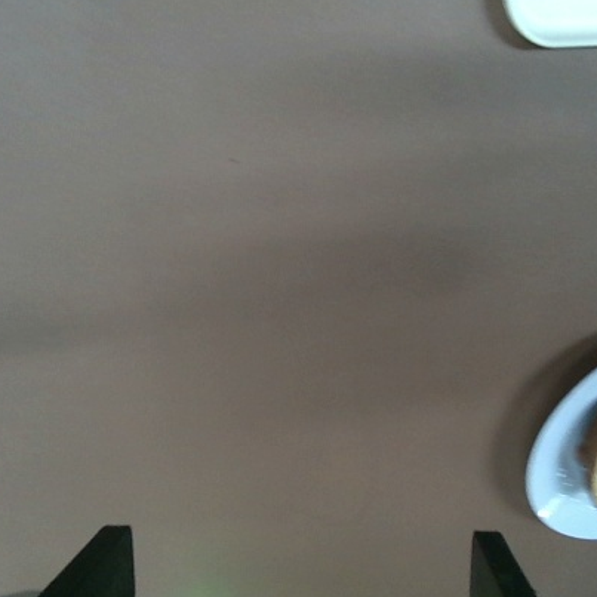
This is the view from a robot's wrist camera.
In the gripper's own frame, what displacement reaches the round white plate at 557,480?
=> 19.7 cm to the right, 8.2 cm down and 32.1 cm forward.
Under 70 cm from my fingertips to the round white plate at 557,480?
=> Yes.
